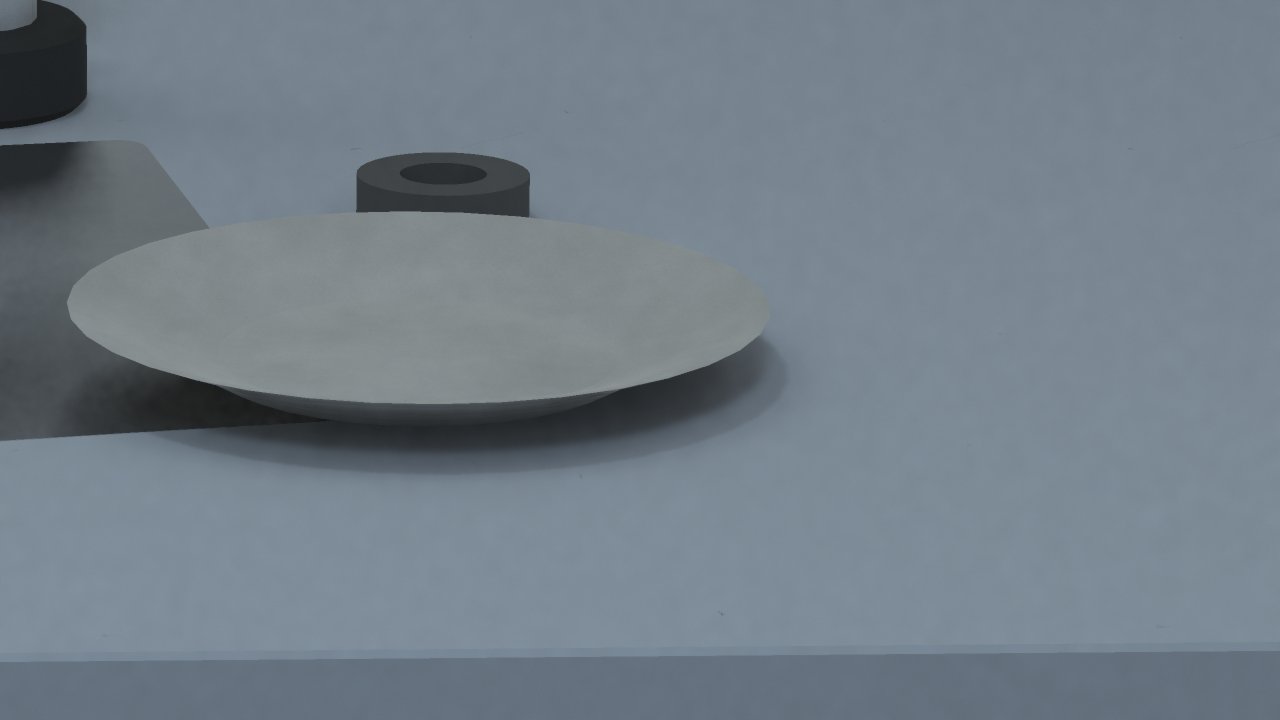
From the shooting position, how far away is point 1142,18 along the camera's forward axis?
7.578 feet

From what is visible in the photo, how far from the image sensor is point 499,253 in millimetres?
1864

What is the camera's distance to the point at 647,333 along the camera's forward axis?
179.4cm

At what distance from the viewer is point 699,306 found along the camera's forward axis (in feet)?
5.91

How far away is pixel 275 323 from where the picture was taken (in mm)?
1809

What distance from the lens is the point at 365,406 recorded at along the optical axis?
66.11 inches

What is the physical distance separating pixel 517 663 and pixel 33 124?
63.4 centimetres

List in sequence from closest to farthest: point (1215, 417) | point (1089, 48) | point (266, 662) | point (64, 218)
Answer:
1. point (266, 662)
2. point (1215, 417)
3. point (64, 218)
4. point (1089, 48)

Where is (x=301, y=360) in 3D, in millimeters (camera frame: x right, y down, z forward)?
(-112, 0, 1768)

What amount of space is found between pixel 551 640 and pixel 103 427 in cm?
24.3

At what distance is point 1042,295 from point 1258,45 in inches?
16.46

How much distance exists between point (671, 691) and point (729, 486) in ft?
0.51

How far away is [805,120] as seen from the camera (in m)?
2.12

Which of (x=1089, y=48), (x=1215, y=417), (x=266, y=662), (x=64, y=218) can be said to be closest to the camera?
(x=266, y=662)

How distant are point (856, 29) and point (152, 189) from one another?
0.40 metres

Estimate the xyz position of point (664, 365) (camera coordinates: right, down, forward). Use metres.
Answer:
(0.008, 0.002, 1.744)

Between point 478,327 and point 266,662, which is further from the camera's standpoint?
point 478,327

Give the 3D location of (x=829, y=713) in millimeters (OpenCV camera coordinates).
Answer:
(54, 101, 1524)

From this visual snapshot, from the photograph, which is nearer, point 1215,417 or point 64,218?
point 1215,417

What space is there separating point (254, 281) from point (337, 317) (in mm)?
37

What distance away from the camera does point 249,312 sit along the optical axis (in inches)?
71.51

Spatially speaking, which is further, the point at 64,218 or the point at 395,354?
the point at 64,218

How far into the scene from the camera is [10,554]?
1582 mm
